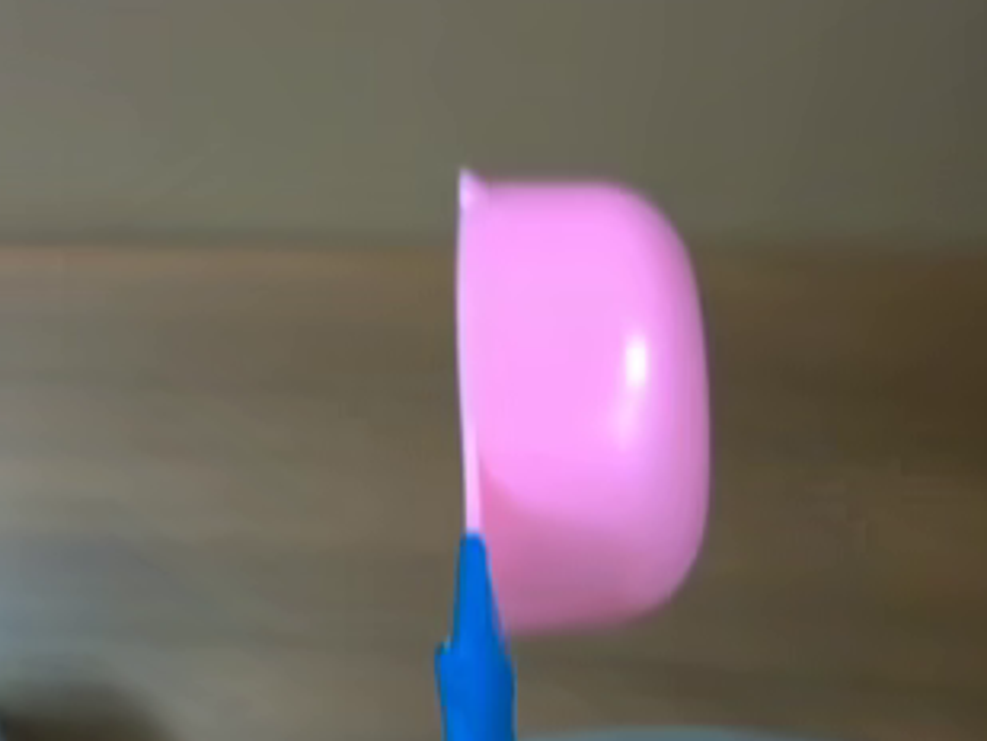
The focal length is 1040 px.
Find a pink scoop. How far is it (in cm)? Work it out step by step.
Pixel: (586, 372)
Opposite edges: (461, 404), (703, 391)
Size in the image = sqrt((703 - 461)^2 + (404 - 391)^2) = 242 px
Actual size ≈ 3.2 cm
Distance = focal length * actual size / size in the image = 1040 * 3.2 / 242 = 13.8 cm
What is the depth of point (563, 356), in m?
0.13
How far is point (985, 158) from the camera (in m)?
0.49
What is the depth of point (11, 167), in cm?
51.8
